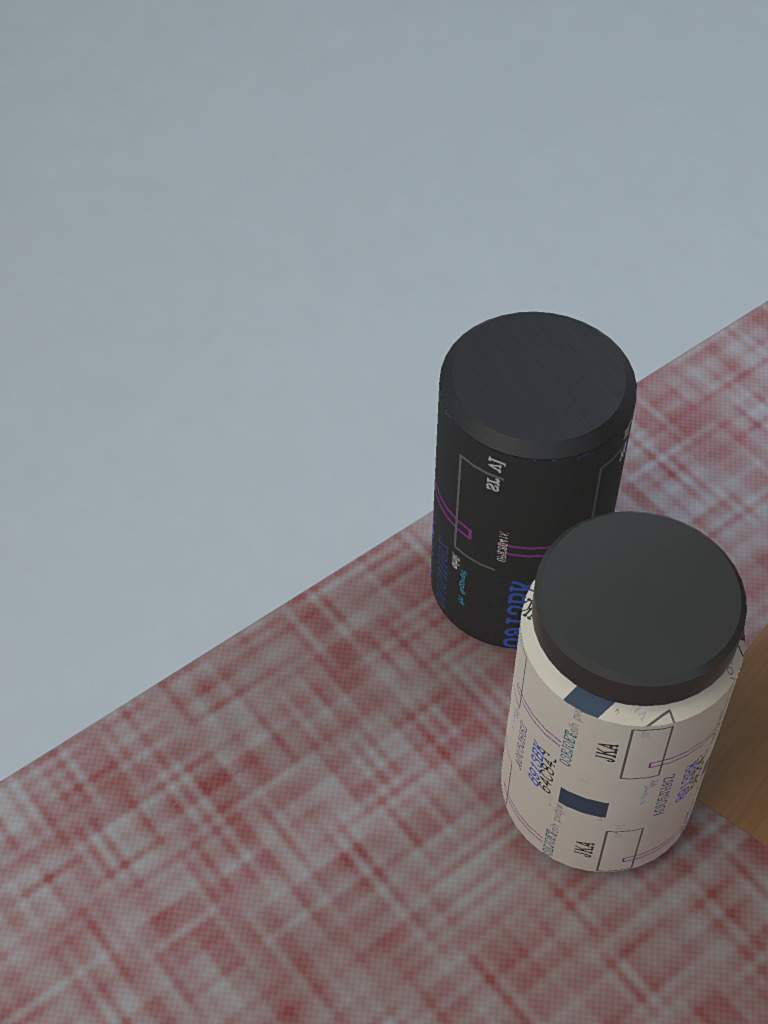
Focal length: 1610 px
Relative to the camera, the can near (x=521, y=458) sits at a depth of 520 mm.
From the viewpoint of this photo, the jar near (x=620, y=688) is 463 mm away.
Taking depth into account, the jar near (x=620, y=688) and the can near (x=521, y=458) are 92 mm apart.
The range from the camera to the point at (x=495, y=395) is 531 mm.
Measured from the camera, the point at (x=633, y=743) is 481 mm away.
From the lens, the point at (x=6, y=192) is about 2162 mm away.
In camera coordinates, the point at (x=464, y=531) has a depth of 567 mm.
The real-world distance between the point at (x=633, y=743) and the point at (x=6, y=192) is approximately 1847 mm.
